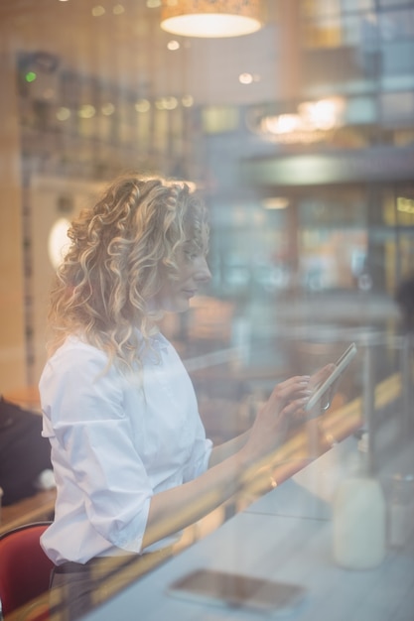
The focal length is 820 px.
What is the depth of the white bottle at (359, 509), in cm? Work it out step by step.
Edge pixels: (366, 432), (366, 569)
Actual span ≈ 20.0 cm
Span in pixels = 569 − 432 = 137 px
Distance from the camera = focal length × actual span ÷ span in pixels = 820 × 20.0 ÷ 137 = 119.7 cm
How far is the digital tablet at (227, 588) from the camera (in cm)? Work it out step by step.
Edge pixels: (175, 580), (300, 603)
Actual span ≈ 16.2 cm
Span in pixels = √((300 − 175)² + (603 − 580)²) = 127 px
Distance from the camera = focal length × actual span ÷ span in pixels = 820 × 16.2 ÷ 127 = 104.6 cm
